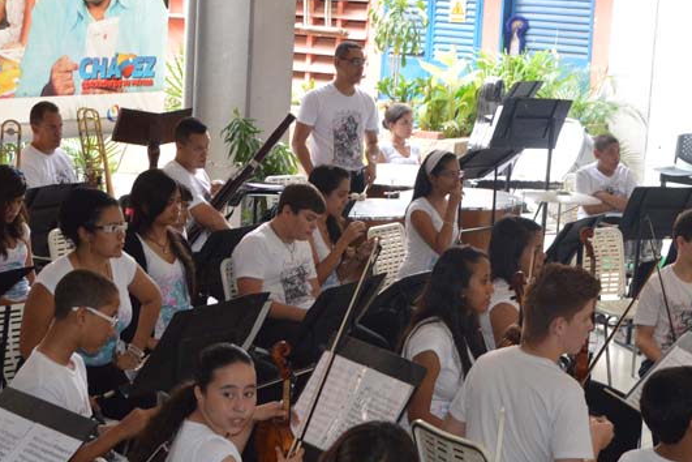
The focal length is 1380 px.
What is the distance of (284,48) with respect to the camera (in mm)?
11269

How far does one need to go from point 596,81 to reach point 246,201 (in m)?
6.71

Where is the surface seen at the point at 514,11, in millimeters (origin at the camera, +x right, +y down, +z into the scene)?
(2183, -2851, 17960)

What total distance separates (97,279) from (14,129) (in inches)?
210

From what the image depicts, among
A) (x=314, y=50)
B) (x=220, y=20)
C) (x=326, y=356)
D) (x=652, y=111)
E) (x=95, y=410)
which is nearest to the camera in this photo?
(x=326, y=356)

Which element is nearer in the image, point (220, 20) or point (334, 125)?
point (334, 125)

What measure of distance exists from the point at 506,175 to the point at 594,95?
13.7 ft

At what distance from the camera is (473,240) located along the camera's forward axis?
8.95 meters

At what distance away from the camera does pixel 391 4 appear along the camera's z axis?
1641cm

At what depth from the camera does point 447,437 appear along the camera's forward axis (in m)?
4.13

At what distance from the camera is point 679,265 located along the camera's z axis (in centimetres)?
638

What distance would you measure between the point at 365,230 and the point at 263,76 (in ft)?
14.6

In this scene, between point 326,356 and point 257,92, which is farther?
point 257,92

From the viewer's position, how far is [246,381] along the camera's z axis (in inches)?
151

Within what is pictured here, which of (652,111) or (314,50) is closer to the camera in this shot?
(652,111)

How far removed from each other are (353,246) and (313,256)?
29 centimetres

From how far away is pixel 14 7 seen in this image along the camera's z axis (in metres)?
9.68

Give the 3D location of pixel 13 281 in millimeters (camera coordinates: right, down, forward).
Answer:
(-1270, 192, 5245)

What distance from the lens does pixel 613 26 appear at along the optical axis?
14.6m

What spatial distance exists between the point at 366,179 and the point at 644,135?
6163 millimetres

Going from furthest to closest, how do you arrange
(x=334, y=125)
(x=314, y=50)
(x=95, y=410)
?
1. (x=314, y=50)
2. (x=334, y=125)
3. (x=95, y=410)

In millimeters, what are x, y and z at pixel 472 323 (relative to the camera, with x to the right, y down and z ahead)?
(461, 335, 5015)

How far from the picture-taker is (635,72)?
1433 cm
